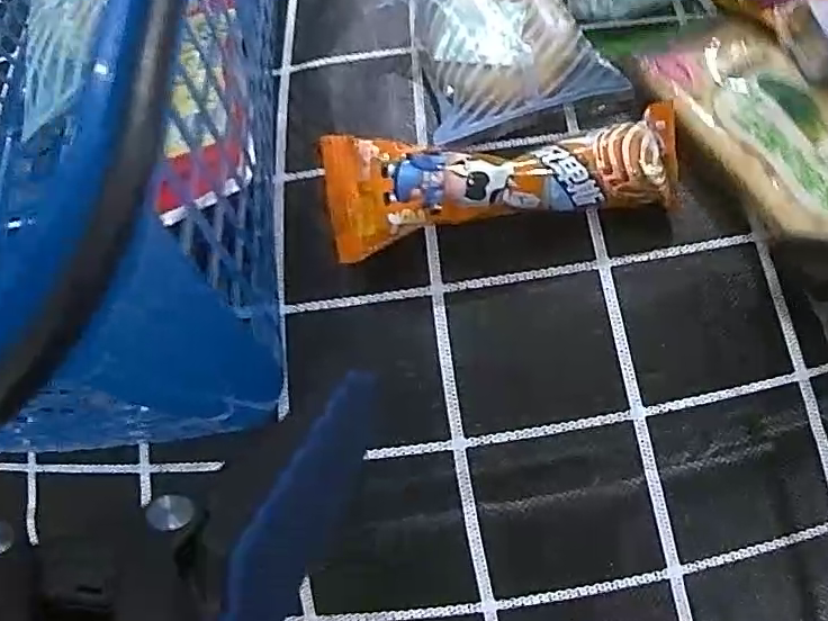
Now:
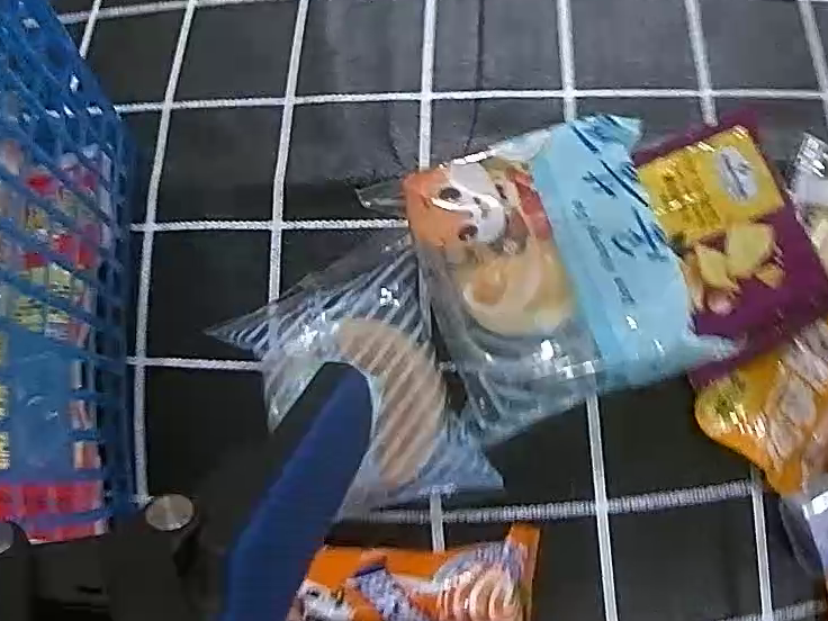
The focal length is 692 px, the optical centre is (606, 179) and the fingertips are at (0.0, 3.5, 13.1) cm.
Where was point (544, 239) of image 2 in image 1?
out of view
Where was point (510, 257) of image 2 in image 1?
out of view
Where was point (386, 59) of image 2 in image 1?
out of view
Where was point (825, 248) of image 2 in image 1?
out of view
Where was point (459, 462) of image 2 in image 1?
[588, 69]
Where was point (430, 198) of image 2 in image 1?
out of view
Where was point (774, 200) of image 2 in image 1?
out of view
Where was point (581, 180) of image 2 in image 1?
out of view
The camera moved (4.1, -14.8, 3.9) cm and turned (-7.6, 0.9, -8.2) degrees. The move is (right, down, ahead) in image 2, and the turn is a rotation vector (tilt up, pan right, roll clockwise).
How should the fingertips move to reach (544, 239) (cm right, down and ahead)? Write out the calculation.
In image 1: out of view, so can't triangulate
Depth ≈ 18.2 cm
Right of the camera = (x − centre x) × depth ÷ focal length = (544 − 606) × 18.2 ÷ 692 = -1.6 cm
Down from the camera = (y − centre y) × depth ÷ focal length = (239 − 179) × 18.2 ÷ 692 = 1.6 cm
From the fingertips = (right, down, depth) − fingertips = (-1.6, 1.6, 18.2) − (0.0, 3.5, 13.1) = (-1.6, -1.9, 5.1) cm
Is that point where the fingertips would close? no
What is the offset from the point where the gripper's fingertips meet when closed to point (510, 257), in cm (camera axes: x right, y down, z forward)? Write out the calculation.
In image 1: out of view, so can't triangulate
Depth ≈ 17.8 cm
Right of the camera = (x − centre x) × depth ÷ focal length = (510 − 606) × 17.8 ÷ 692 = -2.5 cm
Down from the camera = (y − centre y) × depth ÷ focal length = (257 − 179) × 17.8 ÷ 692 = 2.0 cm
From the fingertips = (right, down, depth) − fingertips = (-2.5, 2.0, 17.8) − (0.0, 3.5, 13.1) = (-2.5, -1.5, 4.7) cm
Is that point where the fingertips would close? no
